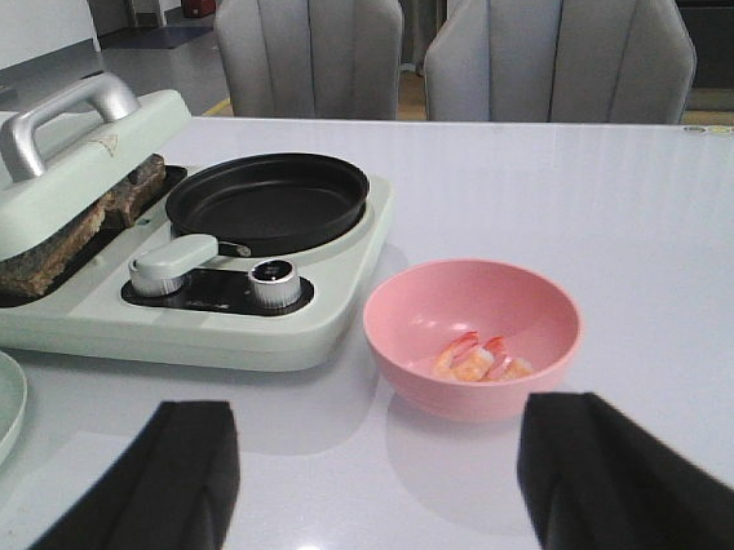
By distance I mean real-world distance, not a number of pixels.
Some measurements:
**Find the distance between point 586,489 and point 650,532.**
0.9 cm

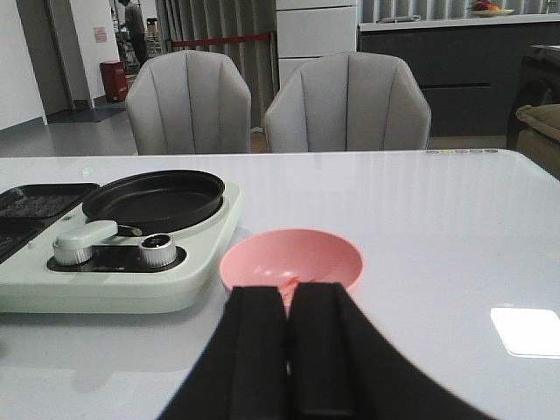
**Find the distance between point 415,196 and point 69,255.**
49.2 cm

